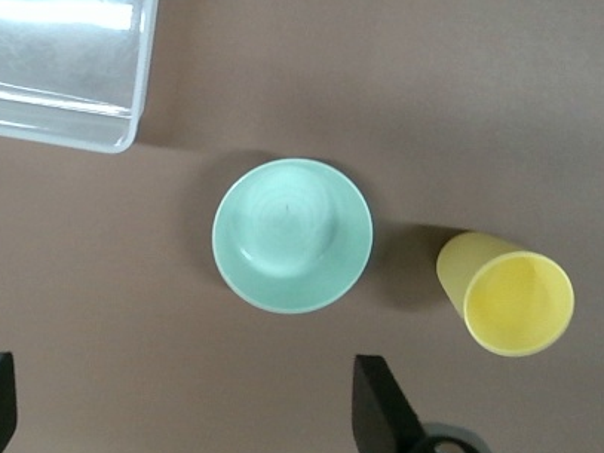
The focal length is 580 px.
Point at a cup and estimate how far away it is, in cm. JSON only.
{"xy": [514, 297], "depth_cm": 43.6}
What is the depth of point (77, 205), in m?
0.459
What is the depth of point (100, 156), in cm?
45.2
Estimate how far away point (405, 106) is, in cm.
44.6
